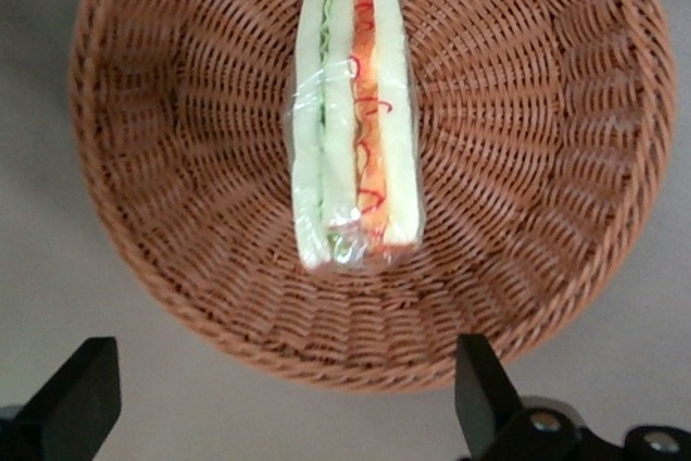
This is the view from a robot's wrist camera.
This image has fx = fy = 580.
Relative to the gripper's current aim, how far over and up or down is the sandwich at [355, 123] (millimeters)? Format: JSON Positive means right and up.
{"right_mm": 10, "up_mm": 51}
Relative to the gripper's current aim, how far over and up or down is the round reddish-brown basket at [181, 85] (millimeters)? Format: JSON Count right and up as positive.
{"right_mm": -88, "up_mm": 62}
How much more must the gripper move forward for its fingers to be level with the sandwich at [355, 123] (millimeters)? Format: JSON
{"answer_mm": 84}
